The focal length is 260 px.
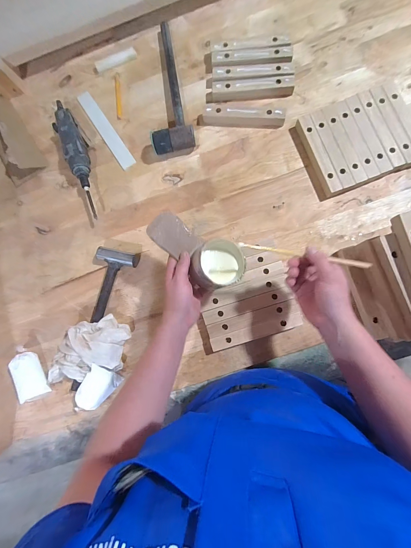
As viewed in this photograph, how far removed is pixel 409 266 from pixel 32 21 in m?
0.942

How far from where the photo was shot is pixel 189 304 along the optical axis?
400 millimetres

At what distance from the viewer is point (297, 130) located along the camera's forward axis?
21.72 inches

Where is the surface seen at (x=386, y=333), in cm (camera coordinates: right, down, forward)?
(33.2, 11.0, 47.1)

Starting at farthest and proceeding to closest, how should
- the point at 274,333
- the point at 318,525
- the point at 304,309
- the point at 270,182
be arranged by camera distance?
the point at 270,182 → the point at 274,333 → the point at 304,309 → the point at 318,525

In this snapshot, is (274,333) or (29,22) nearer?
(274,333)

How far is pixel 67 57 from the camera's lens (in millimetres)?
651

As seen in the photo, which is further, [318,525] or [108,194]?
[108,194]

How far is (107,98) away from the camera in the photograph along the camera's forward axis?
2.039 ft

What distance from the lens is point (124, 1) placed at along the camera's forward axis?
0.605 meters

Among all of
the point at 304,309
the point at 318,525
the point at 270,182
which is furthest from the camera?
the point at 270,182

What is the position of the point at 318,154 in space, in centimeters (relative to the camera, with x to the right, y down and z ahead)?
(23.0, -24.4, 52.5)

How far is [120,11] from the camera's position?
61.8cm

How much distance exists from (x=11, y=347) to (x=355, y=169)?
81.6 centimetres

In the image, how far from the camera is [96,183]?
595 millimetres

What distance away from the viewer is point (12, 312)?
57.1 cm

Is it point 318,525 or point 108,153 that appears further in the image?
point 108,153

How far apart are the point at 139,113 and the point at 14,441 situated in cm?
77.1

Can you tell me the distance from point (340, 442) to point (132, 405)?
0.249 meters

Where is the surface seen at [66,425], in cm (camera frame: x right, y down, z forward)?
(-28.8, 31.5, 53.6)

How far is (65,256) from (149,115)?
1.250 feet

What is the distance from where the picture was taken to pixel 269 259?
51.1 cm

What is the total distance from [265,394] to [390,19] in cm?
81.6
